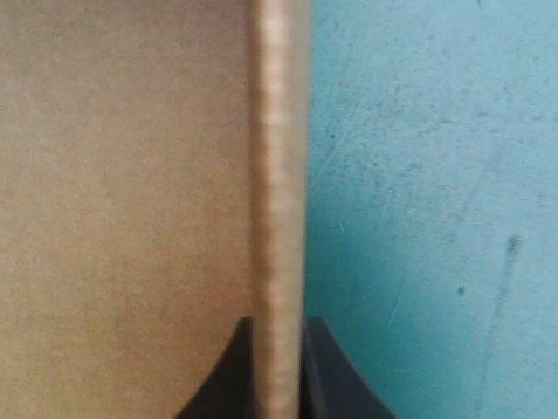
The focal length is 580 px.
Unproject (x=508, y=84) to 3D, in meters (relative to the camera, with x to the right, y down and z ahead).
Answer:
(0.132, -0.072, 0.337)

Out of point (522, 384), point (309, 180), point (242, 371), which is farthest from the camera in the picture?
point (309, 180)

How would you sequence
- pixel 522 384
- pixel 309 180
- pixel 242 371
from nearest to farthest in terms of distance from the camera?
pixel 242 371, pixel 522 384, pixel 309 180

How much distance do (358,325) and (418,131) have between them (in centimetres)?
12.0

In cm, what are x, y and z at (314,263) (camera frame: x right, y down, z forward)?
(2.1, 3.3, 34.6)

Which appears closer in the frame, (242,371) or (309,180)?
(242,371)

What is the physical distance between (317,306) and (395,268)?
0.167 ft

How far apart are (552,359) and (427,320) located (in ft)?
0.217

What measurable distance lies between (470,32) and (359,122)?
0.083 metres

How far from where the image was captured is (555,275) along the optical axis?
0.317m

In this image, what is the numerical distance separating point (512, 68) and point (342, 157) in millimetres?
110

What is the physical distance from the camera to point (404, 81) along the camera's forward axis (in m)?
0.350

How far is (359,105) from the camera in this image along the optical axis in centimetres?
35.4

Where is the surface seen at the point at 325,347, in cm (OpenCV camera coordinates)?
(0.8, 2.5, 10.3)

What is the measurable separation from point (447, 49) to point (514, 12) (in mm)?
42

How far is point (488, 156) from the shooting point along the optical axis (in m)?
0.334

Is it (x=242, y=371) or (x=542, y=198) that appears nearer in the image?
(x=242, y=371)

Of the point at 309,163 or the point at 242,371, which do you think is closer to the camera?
the point at 242,371

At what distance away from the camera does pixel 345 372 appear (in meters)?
0.095

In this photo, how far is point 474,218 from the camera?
13.01 inches

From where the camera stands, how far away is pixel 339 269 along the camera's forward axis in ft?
1.123

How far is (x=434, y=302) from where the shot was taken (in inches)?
12.92

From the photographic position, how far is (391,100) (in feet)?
1.149
